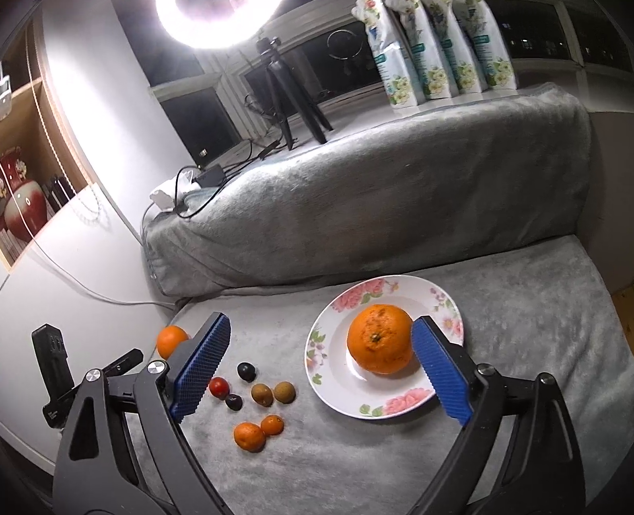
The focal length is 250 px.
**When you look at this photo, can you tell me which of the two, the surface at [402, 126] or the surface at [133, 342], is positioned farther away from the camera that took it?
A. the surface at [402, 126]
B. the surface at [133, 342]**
B

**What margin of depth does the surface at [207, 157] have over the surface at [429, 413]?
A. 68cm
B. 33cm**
A

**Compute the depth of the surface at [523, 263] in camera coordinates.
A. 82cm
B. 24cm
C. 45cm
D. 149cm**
B

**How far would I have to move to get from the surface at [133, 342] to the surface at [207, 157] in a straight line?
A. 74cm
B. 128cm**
A

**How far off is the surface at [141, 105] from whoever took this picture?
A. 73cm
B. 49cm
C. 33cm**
B

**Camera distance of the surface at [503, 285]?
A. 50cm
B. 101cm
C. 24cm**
C

